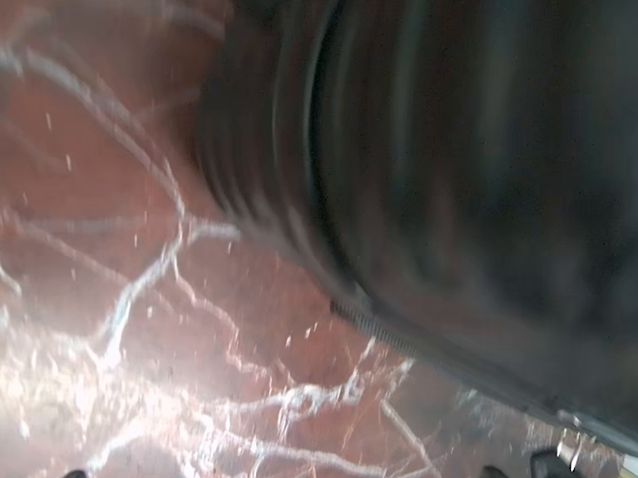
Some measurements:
measured depth of point column 208, row 437 (inches) = 9
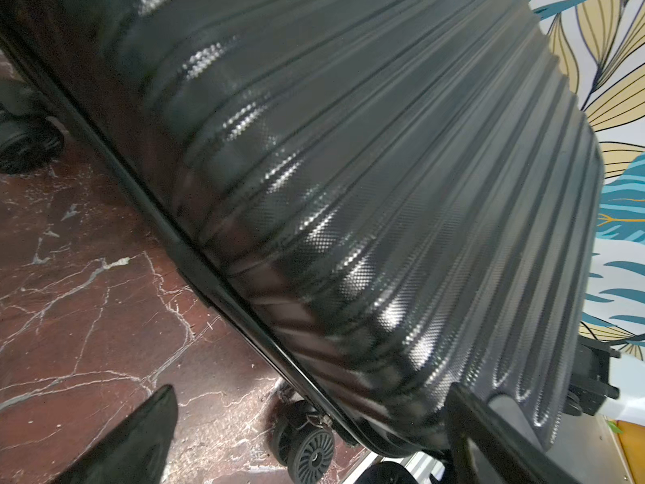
measured depth of point column 153, row 444 (inches) = 3
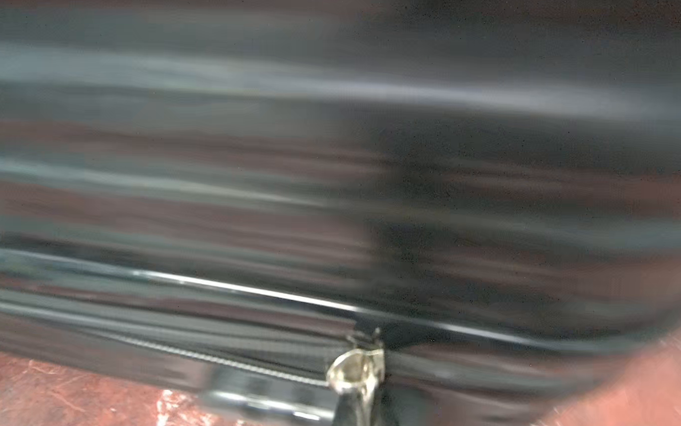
measured depth of point column 203, row 421 (inches) = 7
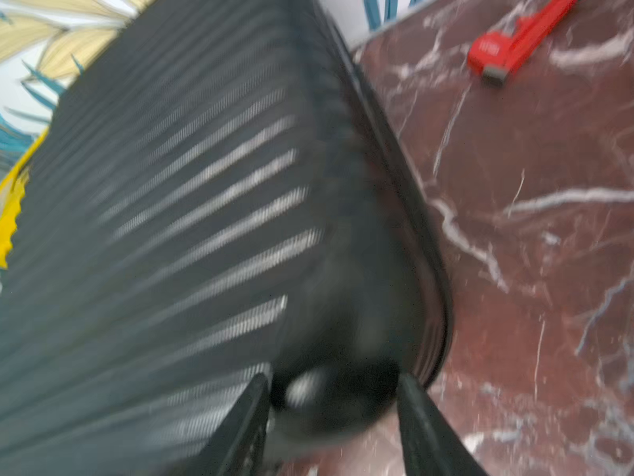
measured depth of point column 250, row 84 (inches) = 6
